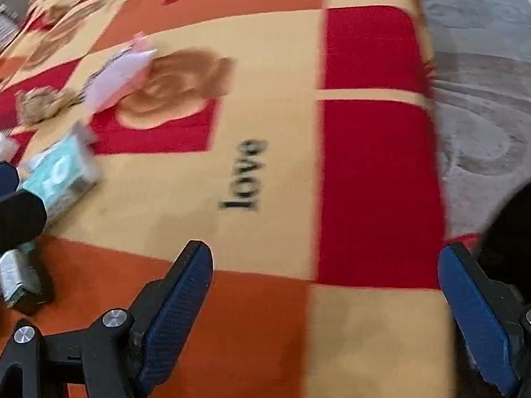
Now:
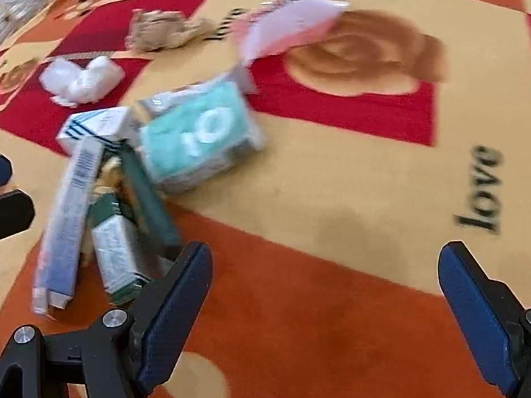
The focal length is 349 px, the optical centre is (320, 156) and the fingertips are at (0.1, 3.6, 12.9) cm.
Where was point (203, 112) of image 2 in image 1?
[56, 162]
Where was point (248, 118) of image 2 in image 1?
[82, 160]
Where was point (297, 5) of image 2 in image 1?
[117, 63]
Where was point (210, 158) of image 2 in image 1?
[60, 194]
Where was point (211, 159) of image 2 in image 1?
[61, 195]
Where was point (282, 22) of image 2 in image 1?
[110, 79]
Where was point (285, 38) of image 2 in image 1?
[114, 92]
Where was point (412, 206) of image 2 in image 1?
[188, 201]
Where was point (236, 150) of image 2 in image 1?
[76, 186]
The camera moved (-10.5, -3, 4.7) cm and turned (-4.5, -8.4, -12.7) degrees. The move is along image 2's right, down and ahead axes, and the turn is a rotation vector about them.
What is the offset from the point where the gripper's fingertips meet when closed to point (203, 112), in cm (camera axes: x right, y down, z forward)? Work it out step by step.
Match in image 1: (56, 162)
Lens distortion: too large to triangulate
Depth ≈ 20.6 cm
Right of the camera ≈ -7.2 cm
Down from the camera ≈ -2.7 cm
Offset = (right, down, depth) - fingertips = (-7.2, -2.7, 20.6) - (0.1, 3.6, 12.9) = (-7.3, -6.3, 7.7) cm
Is that point where the fingertips would close? no
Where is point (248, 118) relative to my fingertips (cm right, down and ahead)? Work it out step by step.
Match in image 1: (82, 160)
Lens distortion: too large to triangulate
Depth ≈ 20.2 cm
Right of the camera = (x - centre x) × depth / focal length = (248 - 320) × 20.2 / 349 = -4.2 cm
Down from the camera = (y - centre y) × depth / focal length = (118 - 156) × 20.2 / 349 = -2.2 cm
Offset = (right, down, depth) - fingertips = (-4.2, -2.2, 20.2) - (0.1, 3.6, 12.9) = (-4.3, -5.8, 7.3) cm
Is that point where the fingertips would close? no
